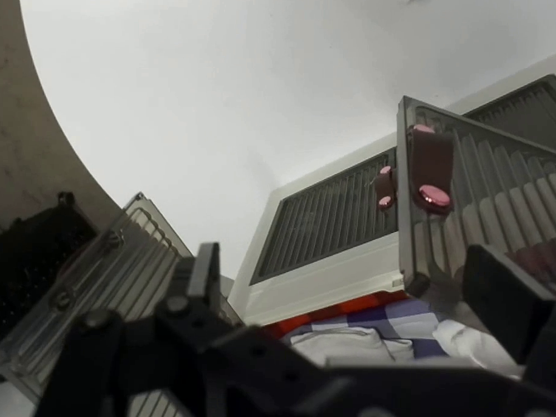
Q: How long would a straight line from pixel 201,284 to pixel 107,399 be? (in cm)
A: 4.6 cm
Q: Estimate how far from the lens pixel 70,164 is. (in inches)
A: 75.5 in
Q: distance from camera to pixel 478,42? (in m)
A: 0.602 m
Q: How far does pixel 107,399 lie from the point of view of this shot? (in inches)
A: 3.3 in
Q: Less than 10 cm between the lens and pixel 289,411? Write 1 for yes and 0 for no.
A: 1
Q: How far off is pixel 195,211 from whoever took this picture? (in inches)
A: 34.1 in
